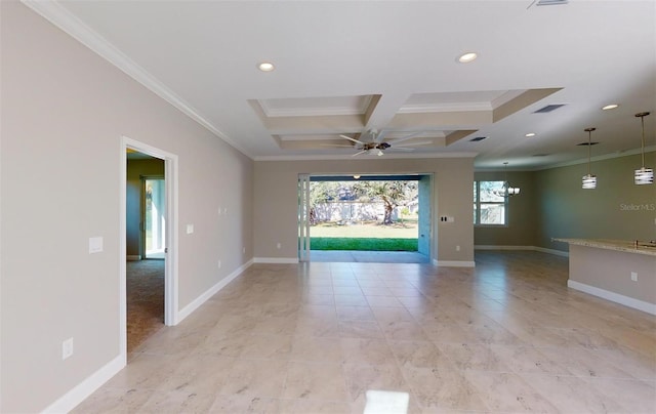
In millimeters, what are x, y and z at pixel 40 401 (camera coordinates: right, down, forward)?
(-1796, 1213, 1679)

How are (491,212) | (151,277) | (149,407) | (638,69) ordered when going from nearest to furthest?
1. (149,407)
2. (638,69)
3. (151,277)
4. (491,212)

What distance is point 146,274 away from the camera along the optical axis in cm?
570

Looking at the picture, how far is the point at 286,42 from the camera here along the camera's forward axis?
2104 millimetres

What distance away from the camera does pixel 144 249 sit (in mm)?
7156

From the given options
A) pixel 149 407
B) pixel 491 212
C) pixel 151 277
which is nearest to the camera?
pixel 149 407

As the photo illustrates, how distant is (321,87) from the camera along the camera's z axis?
290 centimetres

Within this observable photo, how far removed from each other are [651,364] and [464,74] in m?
3.16

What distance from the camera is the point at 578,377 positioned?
2250mm

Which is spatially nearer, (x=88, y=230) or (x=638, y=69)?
(x=88, y=230)

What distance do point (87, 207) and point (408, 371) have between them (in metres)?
2.90

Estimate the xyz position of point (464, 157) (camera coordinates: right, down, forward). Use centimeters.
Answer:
(333, -121, 654)

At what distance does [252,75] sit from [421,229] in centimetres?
726

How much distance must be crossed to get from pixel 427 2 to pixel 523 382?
2926mm

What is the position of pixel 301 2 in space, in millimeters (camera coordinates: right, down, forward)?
(-166, -1301, 1710)

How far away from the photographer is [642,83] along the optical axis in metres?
2.81

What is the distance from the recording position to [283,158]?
22.1 feet

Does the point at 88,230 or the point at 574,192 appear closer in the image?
the point at 88,230

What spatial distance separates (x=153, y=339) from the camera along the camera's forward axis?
2.87 metres

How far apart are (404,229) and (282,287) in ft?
36.5

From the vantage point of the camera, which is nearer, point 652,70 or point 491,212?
point 652,70

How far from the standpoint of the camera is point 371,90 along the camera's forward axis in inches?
117

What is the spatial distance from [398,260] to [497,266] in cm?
237
